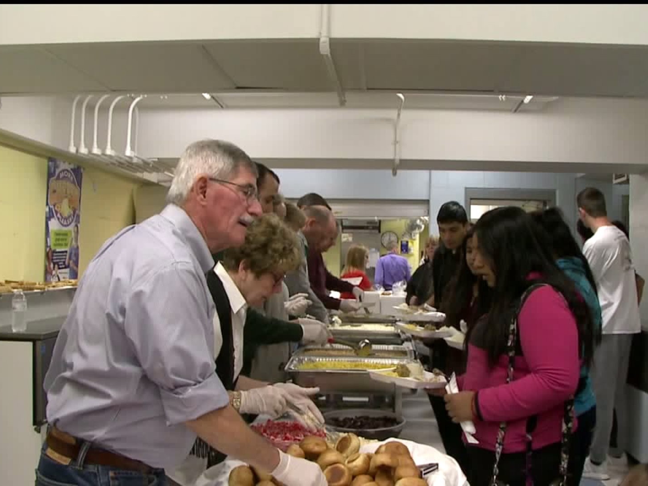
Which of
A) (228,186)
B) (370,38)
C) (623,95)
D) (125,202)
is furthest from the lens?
(125,202)

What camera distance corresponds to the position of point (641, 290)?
370 cm

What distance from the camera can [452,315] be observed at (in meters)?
2.79

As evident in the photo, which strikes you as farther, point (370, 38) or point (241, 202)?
point (370, 38)

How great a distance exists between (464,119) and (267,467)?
11.1ft

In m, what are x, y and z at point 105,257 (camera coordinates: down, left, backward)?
(0.03, 0.41, -1.08)

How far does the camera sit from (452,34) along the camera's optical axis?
2.03 meters

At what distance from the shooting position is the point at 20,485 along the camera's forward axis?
7.98 ft

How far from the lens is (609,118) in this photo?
3861 mm

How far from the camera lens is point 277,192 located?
2578 millimetres

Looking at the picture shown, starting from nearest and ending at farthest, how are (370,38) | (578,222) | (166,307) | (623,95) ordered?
(166,307), (370,38), (623,95), (578,222)

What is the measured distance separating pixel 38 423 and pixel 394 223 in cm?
509

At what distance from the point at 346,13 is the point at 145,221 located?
4.21ft

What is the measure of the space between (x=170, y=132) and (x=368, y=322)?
6.95ft

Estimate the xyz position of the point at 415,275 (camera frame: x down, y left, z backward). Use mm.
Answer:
(290, -815, -5013)

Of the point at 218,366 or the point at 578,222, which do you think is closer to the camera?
the point at 218,366

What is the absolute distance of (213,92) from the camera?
2.70 metres

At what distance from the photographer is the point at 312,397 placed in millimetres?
1963

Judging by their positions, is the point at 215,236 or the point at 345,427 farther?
the point at 345,427

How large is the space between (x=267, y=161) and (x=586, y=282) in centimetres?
277

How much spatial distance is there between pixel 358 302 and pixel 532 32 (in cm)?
272

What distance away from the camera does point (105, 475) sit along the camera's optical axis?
1063 mm

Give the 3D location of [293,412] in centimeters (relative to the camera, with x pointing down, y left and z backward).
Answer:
(47, 8, -157)
